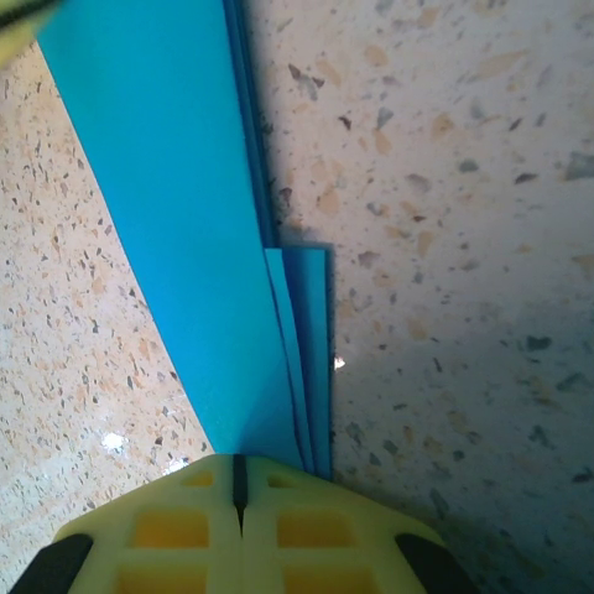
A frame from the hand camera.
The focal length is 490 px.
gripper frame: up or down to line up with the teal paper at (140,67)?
up

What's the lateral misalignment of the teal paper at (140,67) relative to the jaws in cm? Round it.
left: 2

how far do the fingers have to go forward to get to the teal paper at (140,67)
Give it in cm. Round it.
3

